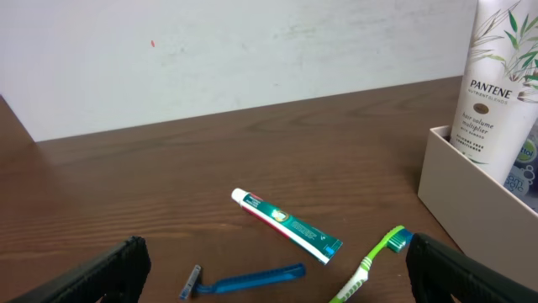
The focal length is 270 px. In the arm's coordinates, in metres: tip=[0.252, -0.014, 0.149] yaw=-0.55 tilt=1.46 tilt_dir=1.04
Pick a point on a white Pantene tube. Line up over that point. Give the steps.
White Pantene tube: pixel (498, 103)
Going straight down, the gripper lands: below the image
Error right in the image ≈ 0.174 m
Error up in the image ≈ 0.135 m
Image right, in the arm's axes = (cos(yaw), sin(yaw)) = (cos(-0.55), sin(-0.55)) = (0.853, -0.523)
Image up, in the arm's axes = (-sin(yaw), cos(yaw)) = (0.523, 0.853)
Move = error right × image right + error up × image up = 0.174 × (0.853, -0.523) + 0.135 × (0.523, 0.853) = (0.219, 0.024) m
New position = tip + move = (0.252, -0.014) + (0.219, 0.024) = (0.471, 0.010) m
Length of the move = √(0.219² + 0.024²) = 0.220 m
Lined up already (within 0.02 m)? 0.220 ≥ 0.02, so no
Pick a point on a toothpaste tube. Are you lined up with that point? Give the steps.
Toothpaste tube: pixel (320, 244)
Going straight down, the gripper lands: below the image
Error right in the image ≈ 0.031 m
Error up in the image ≈ 0.121 m
Image right, in the arm's axes = (cos(yaw), sin(yaw)) = (cos(-0.55), sin(-0.55)) = (0.853, -0.523)
Image up, in the arm's axes = (-sin(yaw), cos(yaw)) = (0.523, 0.853)
Move = error right × image right + error up × image up = 0.031 × (0.853, -0.523) + 0.121 × (0.523, 0.853) = (0.090, 0.087) m
New position = tip + move = (0.252, -0.014) + (0.090, 0.087) = (0.342, 0.073) m
Length of the move = √(0.090² + 0.087²) = 0.125 m
Lined up (within 0.02 m)? 0.125 ≥ 0.02, so no
